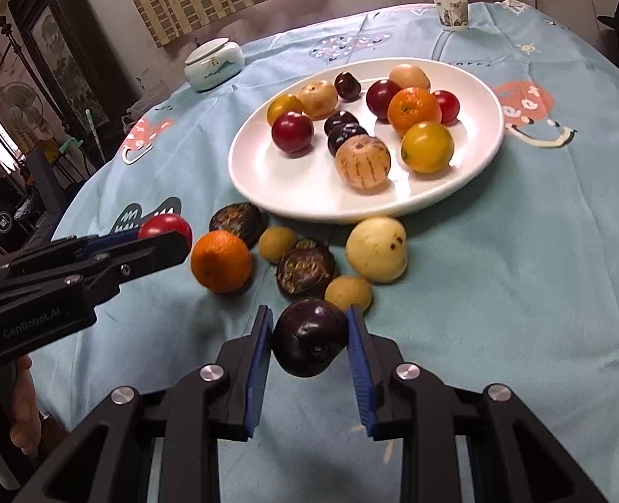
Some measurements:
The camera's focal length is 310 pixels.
Operator: How far from the camera would you say the spot at pixel (101, 373) is?
Robot: Around 0.211 m
Operator: Report the depth value at the white plate at (295, 190).
Robot: Around 0.256 m
Operator: Along the viewing direction, how far away is the dark plum at (309, 344)?
Robot: Around 0.107 m
Operator: Tell me the distance between the white plate at (295, 190) and the dark plum at (309, 344).
Robot: Around 0.172 m
Operator: The spot at pixel (379, 273) to the spot at pixel (320, 38), how far?
Robot: Around 0.582 m
Operator: Estimate how far from the lens the spot at pixel (379, 273) is.
Robot: Around 0.173 m
Operator: Check whether the distance from the camera to the spot at pixel (320, 38) exceeds 1 m. Return a boolean.
Robot: False
